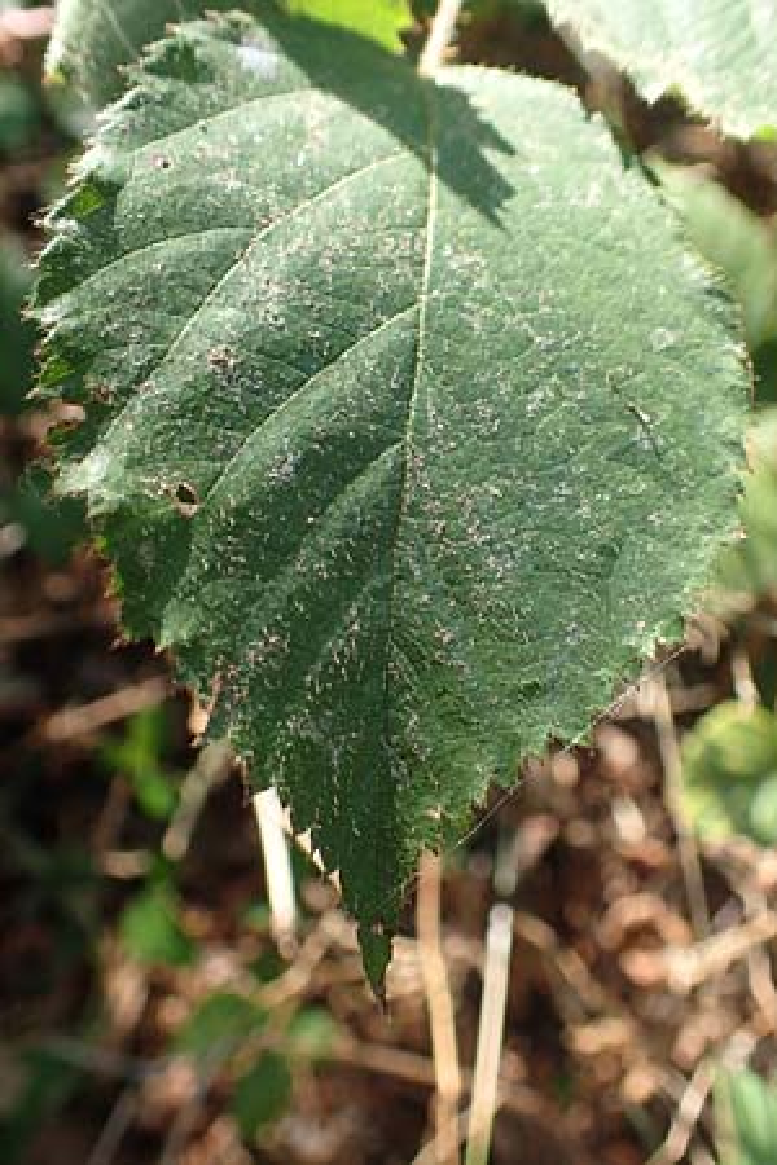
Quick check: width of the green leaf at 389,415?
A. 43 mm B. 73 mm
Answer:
B.
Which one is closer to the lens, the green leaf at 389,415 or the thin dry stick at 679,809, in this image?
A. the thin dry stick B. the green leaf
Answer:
B.
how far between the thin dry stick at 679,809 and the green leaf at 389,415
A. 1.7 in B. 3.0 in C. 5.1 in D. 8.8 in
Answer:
C.
